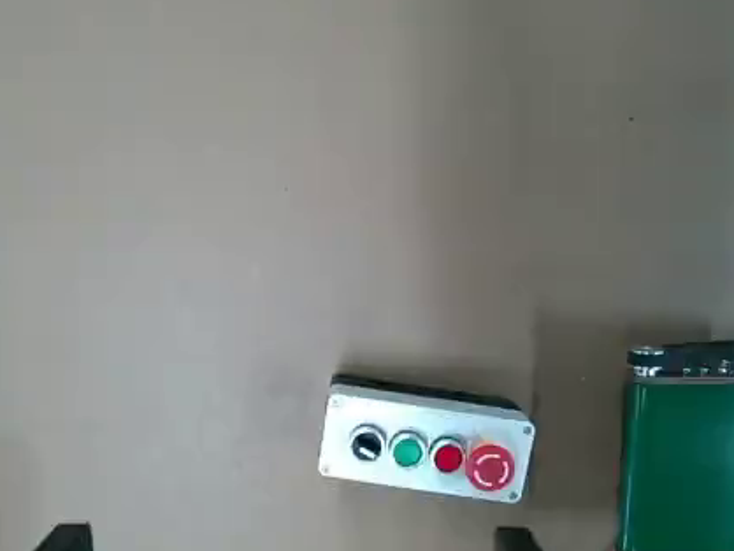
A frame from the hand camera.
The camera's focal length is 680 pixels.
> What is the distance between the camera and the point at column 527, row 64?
58.8cm.
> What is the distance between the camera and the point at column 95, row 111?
57.9cm.
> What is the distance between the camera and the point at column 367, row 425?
54.7cm.
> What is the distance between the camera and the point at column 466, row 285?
60.7cm.
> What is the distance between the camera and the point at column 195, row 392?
61.0cm.
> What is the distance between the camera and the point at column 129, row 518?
62.1cm.
